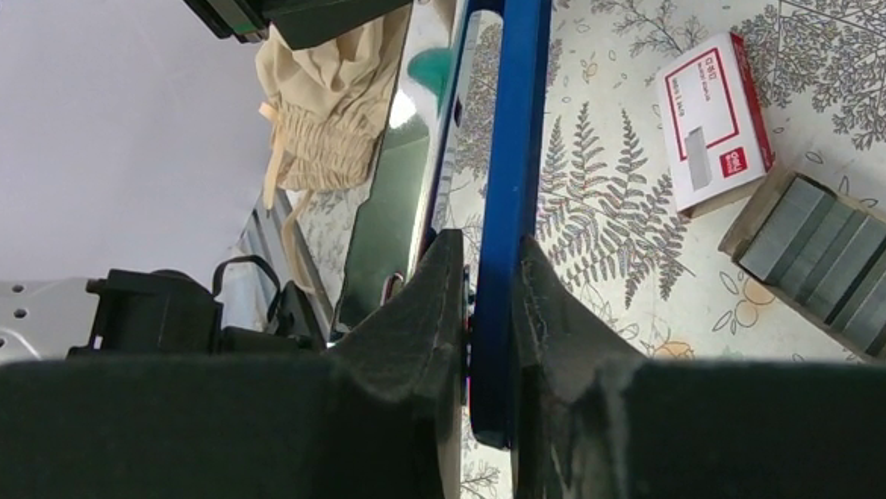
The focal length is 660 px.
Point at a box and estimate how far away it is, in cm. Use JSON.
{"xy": [715, 134], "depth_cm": 25.6}
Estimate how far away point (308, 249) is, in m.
0.570
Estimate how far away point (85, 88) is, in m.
0.616
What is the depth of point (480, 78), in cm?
43.6
